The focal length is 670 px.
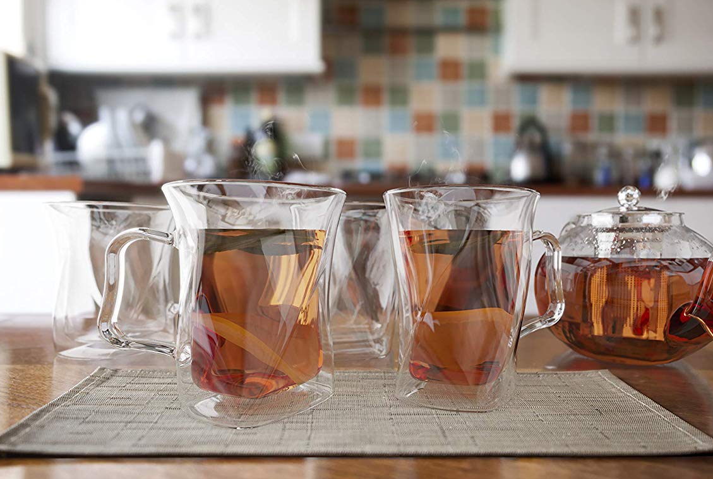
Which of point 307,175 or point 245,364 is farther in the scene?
point 307,175

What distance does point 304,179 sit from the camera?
2469mm

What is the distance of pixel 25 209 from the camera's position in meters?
1.74

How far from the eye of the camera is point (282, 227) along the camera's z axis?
0.42 metres

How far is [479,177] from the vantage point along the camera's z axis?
107 inches

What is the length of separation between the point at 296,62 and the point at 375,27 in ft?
1.72

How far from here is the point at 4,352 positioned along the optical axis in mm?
620

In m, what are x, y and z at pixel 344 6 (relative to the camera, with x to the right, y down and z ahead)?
(-0.05, -1.00, 2.86)

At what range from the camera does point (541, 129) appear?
9.33 ft

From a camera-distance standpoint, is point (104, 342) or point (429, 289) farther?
point (104, 342)

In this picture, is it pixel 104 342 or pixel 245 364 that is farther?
pixel 104 342

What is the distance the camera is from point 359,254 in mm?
577

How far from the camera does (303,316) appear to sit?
17.0 inches

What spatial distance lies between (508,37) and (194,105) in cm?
131

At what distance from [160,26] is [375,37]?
0.91 meters

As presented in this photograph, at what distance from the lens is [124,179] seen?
2512mm

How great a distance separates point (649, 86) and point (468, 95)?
0.78 meters

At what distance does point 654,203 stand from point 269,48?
147 centimetres

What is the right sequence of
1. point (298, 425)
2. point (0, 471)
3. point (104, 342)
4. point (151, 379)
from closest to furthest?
point (0, 471) → point (298, 425) → point (151, 379) → point (104, 342)

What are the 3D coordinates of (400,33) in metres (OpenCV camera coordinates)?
(0.19, -0.89, 2.88)

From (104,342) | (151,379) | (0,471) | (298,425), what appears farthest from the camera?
(104,342)

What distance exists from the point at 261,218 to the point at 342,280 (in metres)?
0.19

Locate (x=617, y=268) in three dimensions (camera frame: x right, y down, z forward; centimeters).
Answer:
(22, 2, 57)
